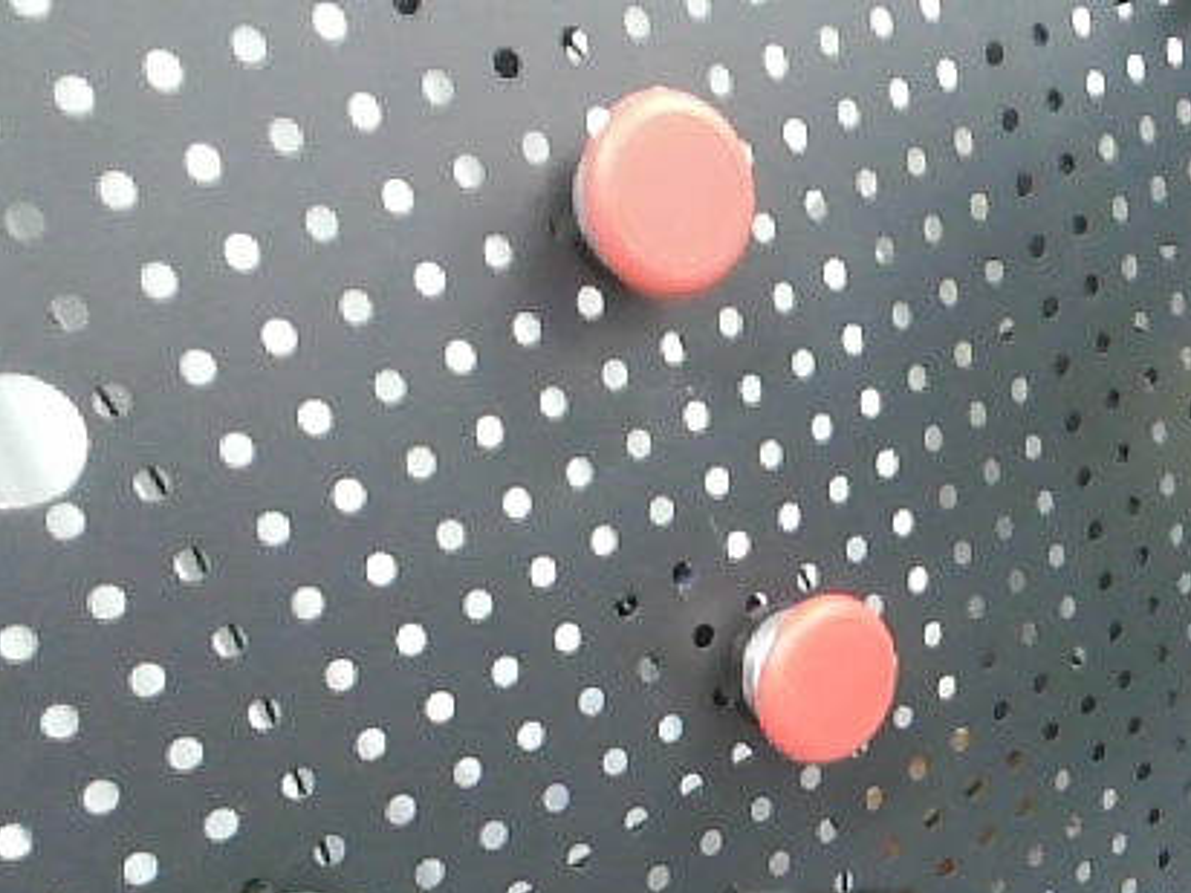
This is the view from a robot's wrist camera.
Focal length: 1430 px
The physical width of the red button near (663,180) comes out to 3.7 centimeters.
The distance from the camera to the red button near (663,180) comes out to 27.5 centimeters.
